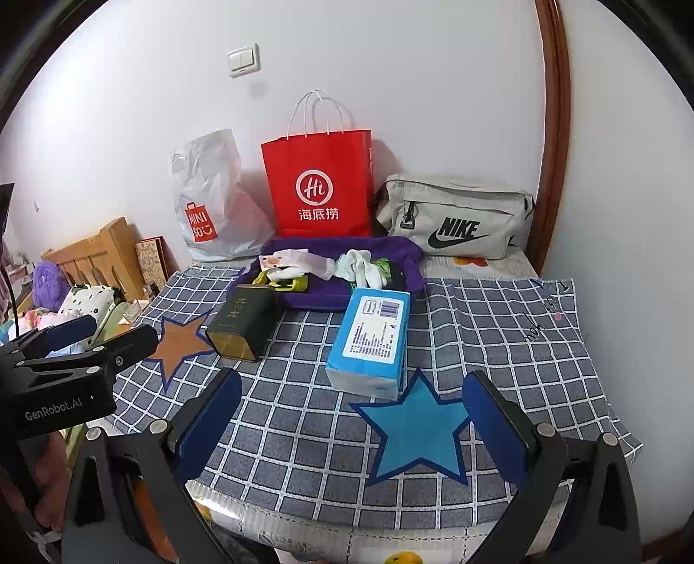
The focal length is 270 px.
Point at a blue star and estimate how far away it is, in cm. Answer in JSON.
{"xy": [417, 427], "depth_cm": 28.9}
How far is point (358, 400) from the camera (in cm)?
33.0
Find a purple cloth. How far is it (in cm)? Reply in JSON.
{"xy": [326, 296], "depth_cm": 44.7}
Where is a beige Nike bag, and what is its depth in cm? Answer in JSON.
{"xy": [449, 216], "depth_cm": 53.0}
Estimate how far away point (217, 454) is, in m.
0.263
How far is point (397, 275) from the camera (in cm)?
49.4
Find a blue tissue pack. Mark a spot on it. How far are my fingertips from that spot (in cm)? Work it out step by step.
Where the fingertips would meet: at (354, 369), depth ≈ 12.9 cm
Blue tissue pack: at (367, 355), depth ≈ 31.9 cm
Ahead = object depth − fingertip depth = 31.9 − 12.9 = 19.0 cm
Right of the fingertips ≈ 1.7 cm
Down from the fingertips ≈ 3.6 cm
Distance = √(ahead² + right² + down²) = √(19.0² + 1.7² + 3.6²) = 19.4 cm
